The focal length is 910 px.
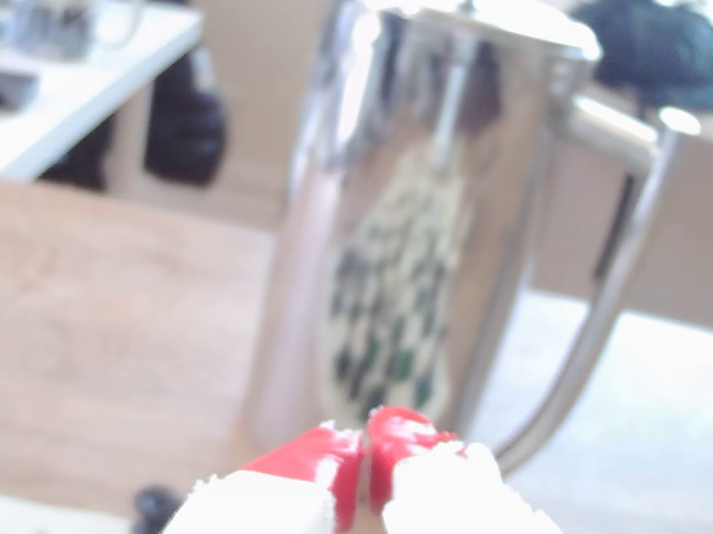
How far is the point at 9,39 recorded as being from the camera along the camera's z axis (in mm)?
865

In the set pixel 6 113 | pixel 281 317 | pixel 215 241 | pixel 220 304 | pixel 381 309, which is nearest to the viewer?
pixel 381 309

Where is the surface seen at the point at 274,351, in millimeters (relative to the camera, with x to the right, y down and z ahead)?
(-33, 34, 365)

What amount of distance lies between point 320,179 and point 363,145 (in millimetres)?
28

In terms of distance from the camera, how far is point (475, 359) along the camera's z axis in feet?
1.141

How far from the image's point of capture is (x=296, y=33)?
7.645 ft

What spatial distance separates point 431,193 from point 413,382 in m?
0.078

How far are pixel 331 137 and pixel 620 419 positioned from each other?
25.1 cm

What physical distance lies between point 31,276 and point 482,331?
0.832 ft

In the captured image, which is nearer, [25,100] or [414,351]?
[414,351]

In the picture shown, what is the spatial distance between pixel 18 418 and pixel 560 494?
0.805 feet

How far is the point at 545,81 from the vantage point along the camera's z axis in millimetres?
291

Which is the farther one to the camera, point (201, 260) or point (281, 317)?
point (201, 260)

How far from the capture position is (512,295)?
34.3 centimetres

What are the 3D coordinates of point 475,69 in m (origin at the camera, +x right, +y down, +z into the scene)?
(0.039, -0.064, 0.285)

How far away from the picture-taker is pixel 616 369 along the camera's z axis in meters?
0.518

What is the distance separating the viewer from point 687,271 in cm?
235.6

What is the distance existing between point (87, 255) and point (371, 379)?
228 millimetres

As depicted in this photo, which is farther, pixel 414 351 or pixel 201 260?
pixel 201 260

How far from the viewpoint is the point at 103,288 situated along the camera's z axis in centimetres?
47.0

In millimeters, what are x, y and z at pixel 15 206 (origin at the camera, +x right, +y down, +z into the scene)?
(-211, -38, 529)

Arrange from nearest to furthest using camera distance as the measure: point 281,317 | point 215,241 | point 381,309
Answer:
point 381,309 < point 281,317 < point 215,241

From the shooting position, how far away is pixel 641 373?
518 millimetres
